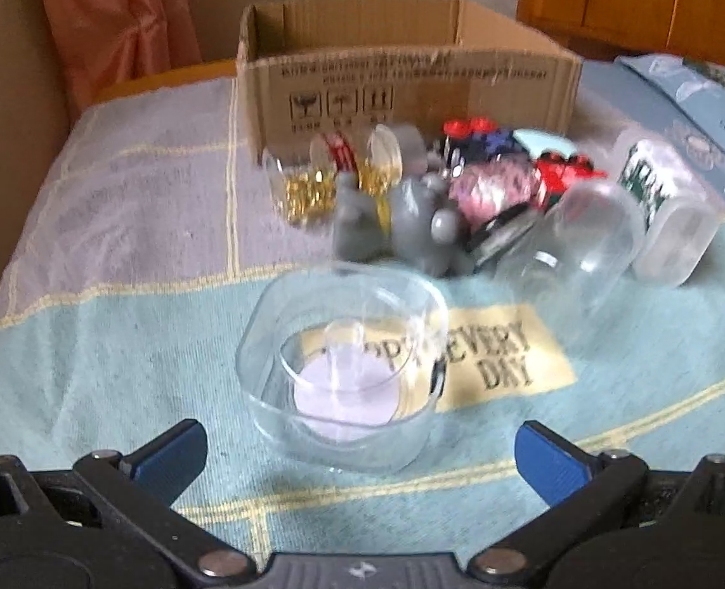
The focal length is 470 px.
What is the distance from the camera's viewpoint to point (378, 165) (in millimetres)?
274

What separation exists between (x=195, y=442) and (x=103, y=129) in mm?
361

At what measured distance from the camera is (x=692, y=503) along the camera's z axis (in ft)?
0.213

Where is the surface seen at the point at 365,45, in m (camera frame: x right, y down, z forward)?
(0.003, -0.286, 0.488)

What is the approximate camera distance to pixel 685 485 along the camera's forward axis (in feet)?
0.243

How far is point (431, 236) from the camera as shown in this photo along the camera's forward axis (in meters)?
0.222

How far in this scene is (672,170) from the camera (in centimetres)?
21.8

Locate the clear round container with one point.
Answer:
[346, 372]

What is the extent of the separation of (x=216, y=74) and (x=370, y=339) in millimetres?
385

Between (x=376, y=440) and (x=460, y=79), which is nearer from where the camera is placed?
(x=376, y=440)

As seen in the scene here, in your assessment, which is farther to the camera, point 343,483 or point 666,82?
point 666,82

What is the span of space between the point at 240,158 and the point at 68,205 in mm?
129

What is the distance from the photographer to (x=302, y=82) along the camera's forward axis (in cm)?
27.4

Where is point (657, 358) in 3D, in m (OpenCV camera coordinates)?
(0.150, 0.031, 0.206)

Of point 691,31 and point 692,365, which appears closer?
point 692,365

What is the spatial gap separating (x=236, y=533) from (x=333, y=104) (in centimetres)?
25.3

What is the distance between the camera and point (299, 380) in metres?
0.197

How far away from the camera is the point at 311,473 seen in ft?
0.547
